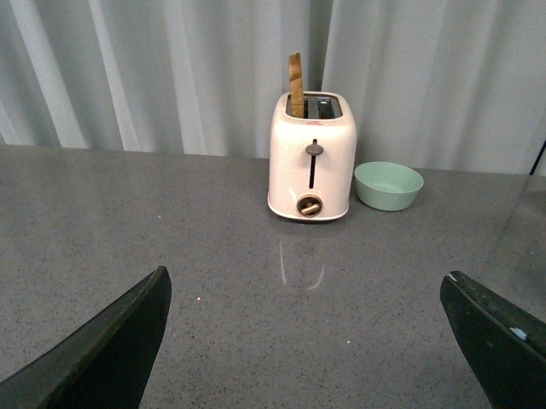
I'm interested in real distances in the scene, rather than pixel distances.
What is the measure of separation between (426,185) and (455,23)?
0.296m

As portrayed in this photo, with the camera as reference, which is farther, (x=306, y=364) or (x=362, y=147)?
(x=362, y=147)

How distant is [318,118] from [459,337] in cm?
45.5

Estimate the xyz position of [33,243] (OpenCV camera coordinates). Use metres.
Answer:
(-0.361, 0.051, 0.509)

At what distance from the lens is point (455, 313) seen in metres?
0.093

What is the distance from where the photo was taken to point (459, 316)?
9.1cm

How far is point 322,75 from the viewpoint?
0.672 metres

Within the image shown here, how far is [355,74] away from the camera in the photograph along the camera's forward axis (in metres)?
0.666

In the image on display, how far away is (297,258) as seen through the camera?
19.04 inches

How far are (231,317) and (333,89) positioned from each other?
19.03 inches

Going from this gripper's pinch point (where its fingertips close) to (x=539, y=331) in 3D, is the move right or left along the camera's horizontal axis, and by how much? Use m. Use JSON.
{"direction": "right", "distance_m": 0.048}

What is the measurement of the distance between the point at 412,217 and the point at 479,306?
1.744 feet

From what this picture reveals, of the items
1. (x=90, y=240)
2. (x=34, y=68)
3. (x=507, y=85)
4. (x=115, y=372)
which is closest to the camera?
(x=115, y=372)

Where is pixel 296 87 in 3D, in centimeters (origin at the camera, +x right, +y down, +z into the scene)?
(3.6, -18.5, 51.6)

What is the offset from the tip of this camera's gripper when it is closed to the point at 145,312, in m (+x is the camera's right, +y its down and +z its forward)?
(-0.040, 0.004, -0.018)

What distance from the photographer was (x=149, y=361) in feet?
0.290

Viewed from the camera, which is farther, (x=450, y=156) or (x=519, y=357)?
(x=450, y=156)

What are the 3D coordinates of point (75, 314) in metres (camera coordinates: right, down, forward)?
(-0.230, 0.123, 0.393)

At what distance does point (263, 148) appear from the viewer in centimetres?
76.7

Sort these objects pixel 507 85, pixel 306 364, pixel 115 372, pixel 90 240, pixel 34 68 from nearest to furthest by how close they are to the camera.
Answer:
pixel 115 372 < pixel 306 364 < pixel 90 240 < pixel 507 85 < pixel 34 68

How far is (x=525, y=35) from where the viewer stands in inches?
23.57

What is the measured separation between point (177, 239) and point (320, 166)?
0.791 ft

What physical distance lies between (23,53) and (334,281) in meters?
0.796

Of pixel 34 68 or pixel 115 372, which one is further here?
pixel 34 68

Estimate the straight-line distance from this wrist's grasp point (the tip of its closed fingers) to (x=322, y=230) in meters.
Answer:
0.448

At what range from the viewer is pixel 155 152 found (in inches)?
32.13

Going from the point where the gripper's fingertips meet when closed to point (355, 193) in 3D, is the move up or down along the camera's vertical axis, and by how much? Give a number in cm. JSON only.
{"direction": "up", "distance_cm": 5.1}
